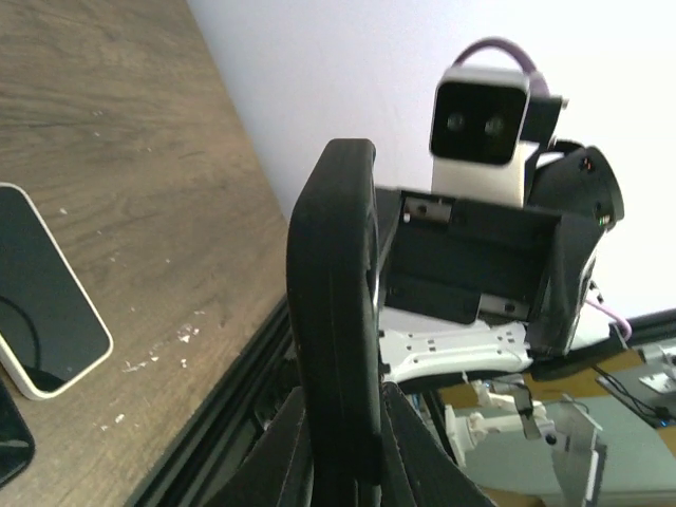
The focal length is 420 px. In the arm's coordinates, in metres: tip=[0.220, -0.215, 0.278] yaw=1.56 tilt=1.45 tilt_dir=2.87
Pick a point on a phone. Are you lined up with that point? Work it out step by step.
Phone: at (55, 337)
Going straight down, the gripper lands: left of the image
Gap right in the image ≈ 0.046 m
Gap up in the image ≈ 0.137 m
Image right, in the arm's axes = (cos(yaw), sin(yaw)) = (cos(1.56), sin(1.56)) = (0.011, 1.000)
Image up, in the arm's axes = (-sin(yaw), cos(yaw)) = (-1.000, 0.011)
Move = gap right * image right + gap up * image up = 0.046 * (0.011, 1.000) + 0.137 * (-1.000, 0.011) = (-0.136, 0.048) m
Target = tip + move = (0.220, -0.215) + (-0.136, 0.048) = (0.084, -0.167) m
Length of the move = sqrt((-0.136)^2 + 0.048^2) = 0.144 m
Lined up (within 0.02 m)? 0.144 >= 0.02, so no
